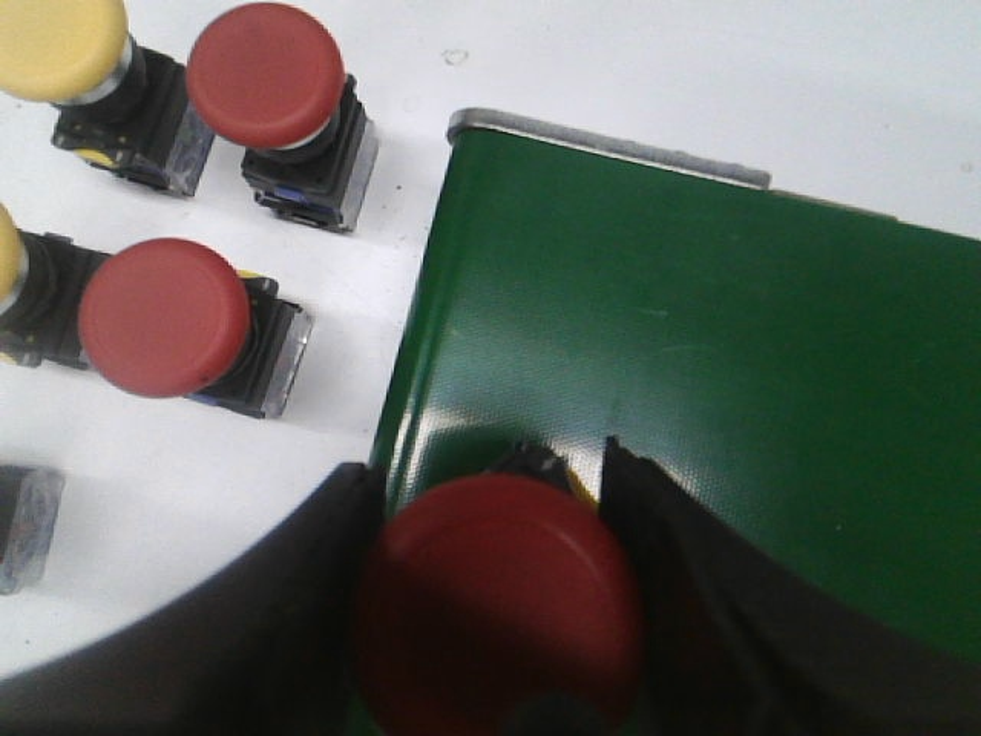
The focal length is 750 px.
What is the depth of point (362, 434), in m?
0.244
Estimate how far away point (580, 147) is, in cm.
18.6
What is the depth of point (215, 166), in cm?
25.9
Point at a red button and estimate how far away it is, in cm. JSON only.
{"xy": [164, 313], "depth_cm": 17.4}
